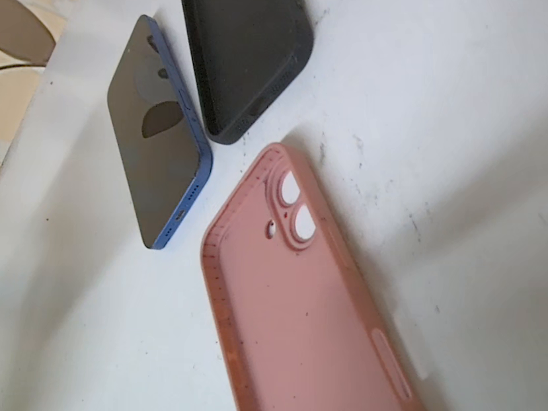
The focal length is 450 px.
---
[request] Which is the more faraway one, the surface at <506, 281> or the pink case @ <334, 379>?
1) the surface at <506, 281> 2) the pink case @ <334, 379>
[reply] 2) the pink case @ <334, 379>
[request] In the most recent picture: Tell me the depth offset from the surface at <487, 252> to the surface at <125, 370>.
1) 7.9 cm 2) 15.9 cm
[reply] 2) 15.9 cm
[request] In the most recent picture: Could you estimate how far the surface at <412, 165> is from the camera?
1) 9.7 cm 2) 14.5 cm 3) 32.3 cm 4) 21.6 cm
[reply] 2) 14.5 cm
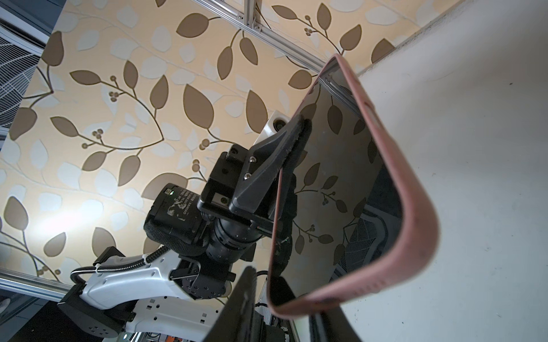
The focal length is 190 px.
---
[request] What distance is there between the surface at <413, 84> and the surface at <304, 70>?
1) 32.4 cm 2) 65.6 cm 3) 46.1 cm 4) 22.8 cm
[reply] 3) 46.1 cm
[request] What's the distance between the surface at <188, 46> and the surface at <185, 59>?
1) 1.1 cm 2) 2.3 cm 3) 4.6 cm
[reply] 3) 4.6 cm
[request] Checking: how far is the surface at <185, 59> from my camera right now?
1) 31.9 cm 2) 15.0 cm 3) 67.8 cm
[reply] 3) 67.8 cm
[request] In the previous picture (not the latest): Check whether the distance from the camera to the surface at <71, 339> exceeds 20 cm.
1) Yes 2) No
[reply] 1) Yes
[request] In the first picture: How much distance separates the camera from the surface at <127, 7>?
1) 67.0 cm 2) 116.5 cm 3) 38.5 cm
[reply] 3) 38.5 cm
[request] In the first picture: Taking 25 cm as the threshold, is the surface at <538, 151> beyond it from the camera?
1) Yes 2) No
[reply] 2) No
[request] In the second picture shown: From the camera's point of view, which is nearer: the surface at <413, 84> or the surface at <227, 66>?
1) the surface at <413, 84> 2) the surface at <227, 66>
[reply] 1) the surface at <413, 84>
